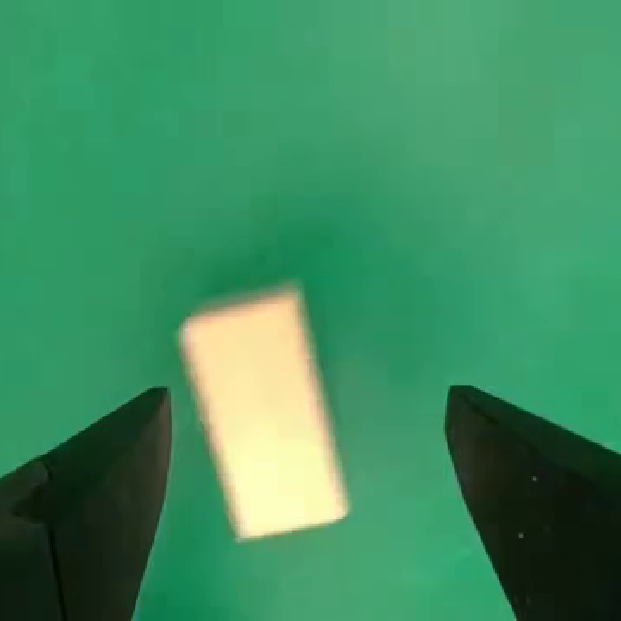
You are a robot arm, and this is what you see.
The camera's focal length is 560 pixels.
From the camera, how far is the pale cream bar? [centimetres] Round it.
I'd say 14 centimeters.
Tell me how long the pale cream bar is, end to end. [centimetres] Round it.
Probably 6 centimeters.
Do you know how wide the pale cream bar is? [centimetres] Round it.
I'd estimate 3 centimeters.
